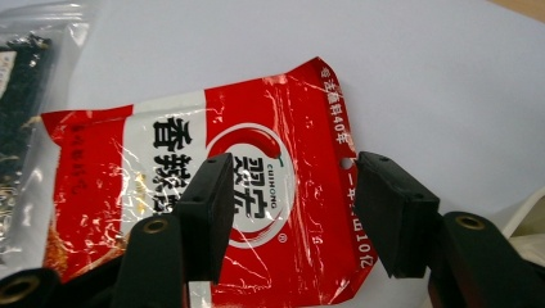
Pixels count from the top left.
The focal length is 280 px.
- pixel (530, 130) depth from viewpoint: 180 mm
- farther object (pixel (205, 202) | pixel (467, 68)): pixel (467, 68)
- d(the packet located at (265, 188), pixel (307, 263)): 53 mm
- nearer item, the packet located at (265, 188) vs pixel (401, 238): pixel (401, 238)
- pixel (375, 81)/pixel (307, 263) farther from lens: pixel (375, 81)
